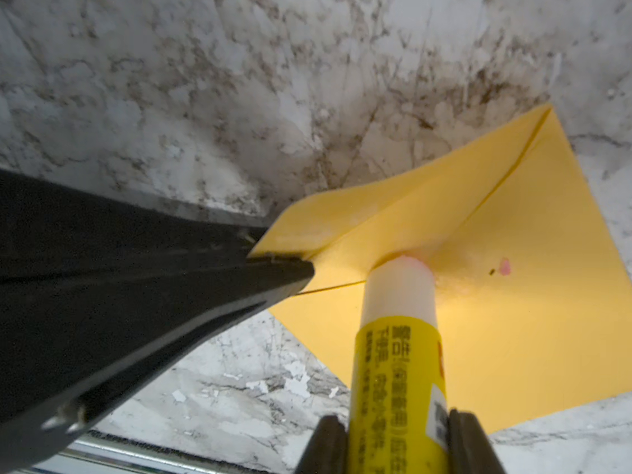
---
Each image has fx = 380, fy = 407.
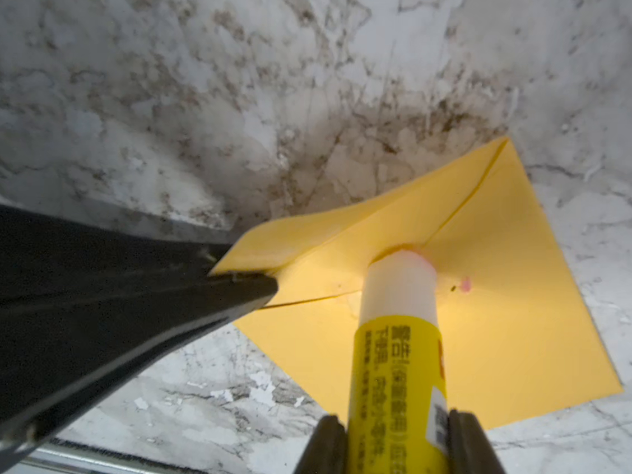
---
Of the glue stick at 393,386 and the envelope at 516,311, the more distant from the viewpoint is the envelope.
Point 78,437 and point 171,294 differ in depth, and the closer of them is point 171,294.
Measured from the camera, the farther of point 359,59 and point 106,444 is point 106,444.
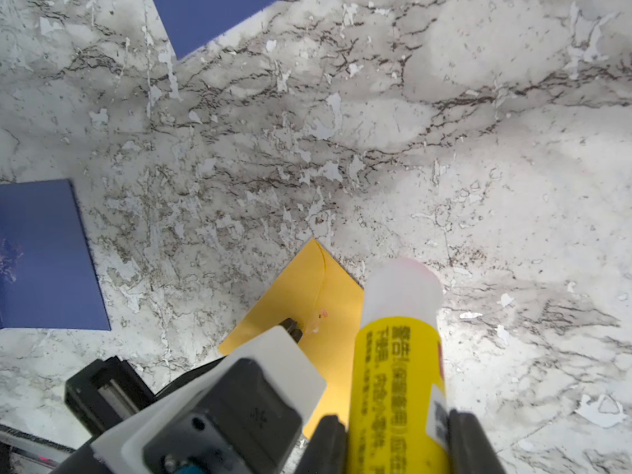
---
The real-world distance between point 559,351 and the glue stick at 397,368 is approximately 0.171 m.
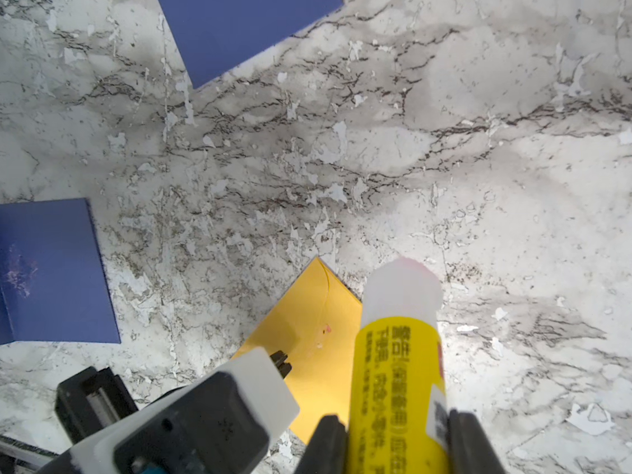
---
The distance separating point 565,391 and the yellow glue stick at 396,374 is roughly 0.198 m.
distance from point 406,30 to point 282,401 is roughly 0.183 m
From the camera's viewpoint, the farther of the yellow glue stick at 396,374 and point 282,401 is point 282,401.
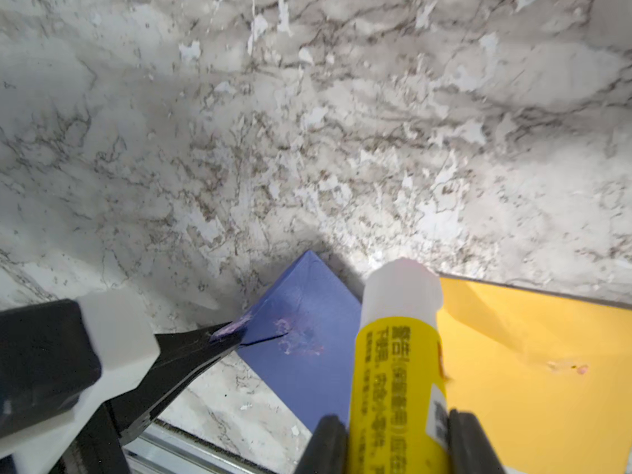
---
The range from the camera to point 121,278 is 0.314 m.
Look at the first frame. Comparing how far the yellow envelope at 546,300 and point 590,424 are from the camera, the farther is point 590,424.
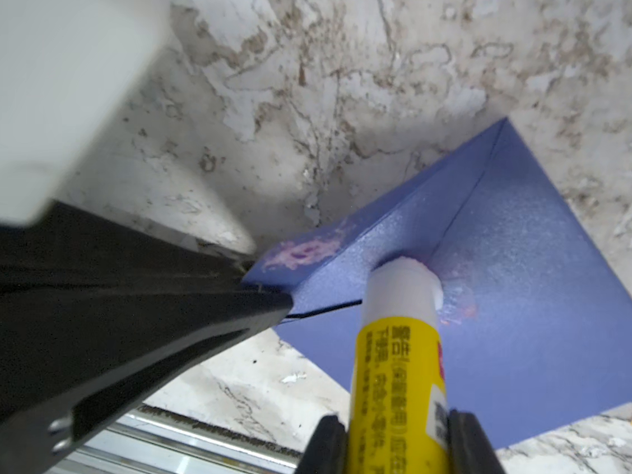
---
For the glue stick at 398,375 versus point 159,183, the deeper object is point 159,183.
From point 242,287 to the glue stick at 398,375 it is 0.066 m.
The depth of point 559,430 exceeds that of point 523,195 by 0.044 m.
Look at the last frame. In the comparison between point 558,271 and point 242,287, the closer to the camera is point 558,271.
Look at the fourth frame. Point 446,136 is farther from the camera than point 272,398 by 0.065 m.
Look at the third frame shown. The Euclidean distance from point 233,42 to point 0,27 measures 0.172 m.
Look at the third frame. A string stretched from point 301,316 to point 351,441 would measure 0.181 m.
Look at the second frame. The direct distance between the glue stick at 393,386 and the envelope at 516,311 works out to 0.066 m.
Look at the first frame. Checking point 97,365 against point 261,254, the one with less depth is point 97,365.
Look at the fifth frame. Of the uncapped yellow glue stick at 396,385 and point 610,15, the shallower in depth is the uncapped yellow glue stick at 396,385.
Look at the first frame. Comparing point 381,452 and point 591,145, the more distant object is point 591,145.
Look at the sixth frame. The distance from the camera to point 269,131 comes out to 0.119 m.
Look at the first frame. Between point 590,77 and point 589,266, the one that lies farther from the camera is point 589,266.
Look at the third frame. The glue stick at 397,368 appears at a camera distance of 0.077 m.
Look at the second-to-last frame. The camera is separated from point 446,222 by 0.187 m.
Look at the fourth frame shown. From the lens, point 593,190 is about 0.178 m away.
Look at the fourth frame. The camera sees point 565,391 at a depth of 0.207 m.
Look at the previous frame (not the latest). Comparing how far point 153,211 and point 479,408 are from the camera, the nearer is point 479,408.
